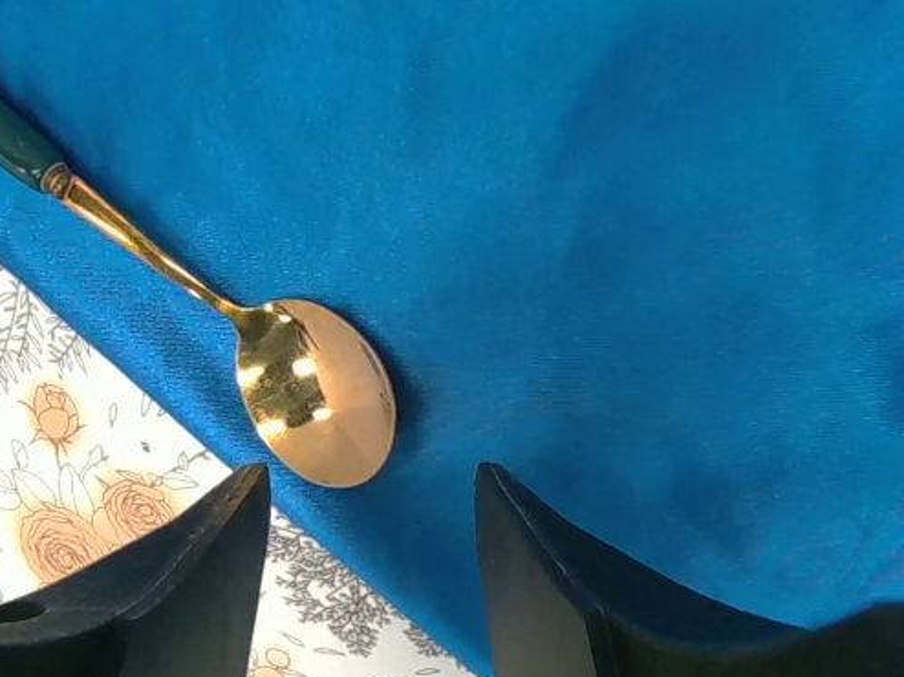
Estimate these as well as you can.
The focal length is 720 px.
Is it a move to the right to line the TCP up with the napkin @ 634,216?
Yes

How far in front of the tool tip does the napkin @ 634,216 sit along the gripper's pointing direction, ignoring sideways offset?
Approx. 31 mm

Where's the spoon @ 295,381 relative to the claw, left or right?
Left

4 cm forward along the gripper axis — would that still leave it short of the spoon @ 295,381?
No

